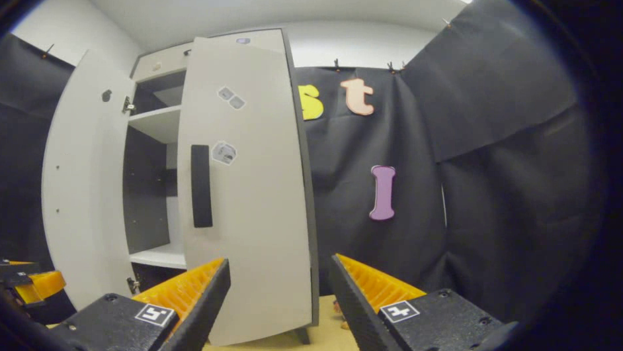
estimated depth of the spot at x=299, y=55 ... 47 inches
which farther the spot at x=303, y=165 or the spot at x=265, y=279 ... the spot at x=303, y=165
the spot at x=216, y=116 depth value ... 15 inches
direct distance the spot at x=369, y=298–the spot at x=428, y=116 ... 46 inches
